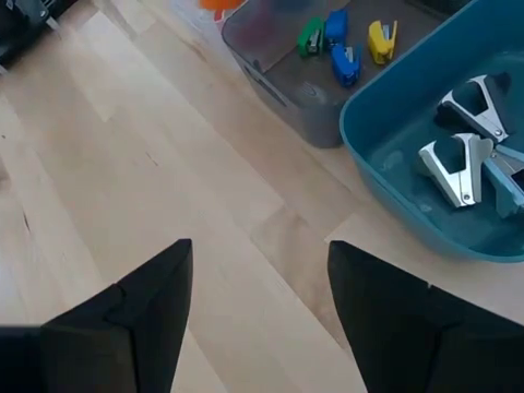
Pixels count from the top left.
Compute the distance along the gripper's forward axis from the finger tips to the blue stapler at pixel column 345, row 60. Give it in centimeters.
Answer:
The blue stapler at pixel column 345, row 60: 26.4cm.
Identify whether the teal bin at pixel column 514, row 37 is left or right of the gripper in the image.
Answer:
Right, as far as I can tell.
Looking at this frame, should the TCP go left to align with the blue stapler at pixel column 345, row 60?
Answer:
nope
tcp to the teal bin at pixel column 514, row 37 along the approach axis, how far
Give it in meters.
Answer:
Roughly 0.220m ahead of the tips.
